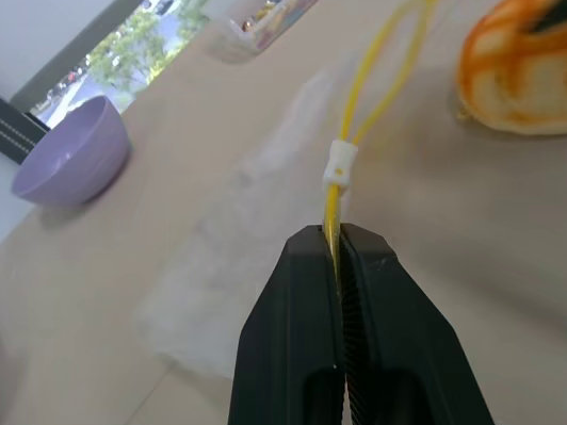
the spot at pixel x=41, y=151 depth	484 mm
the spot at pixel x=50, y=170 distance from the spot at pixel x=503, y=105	467 mm
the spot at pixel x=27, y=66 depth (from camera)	691 mm
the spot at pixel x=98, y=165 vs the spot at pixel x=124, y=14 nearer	The spot at pixel x=98, y=165
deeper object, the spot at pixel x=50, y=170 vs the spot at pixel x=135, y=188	The spot at pixel x=50, y=170
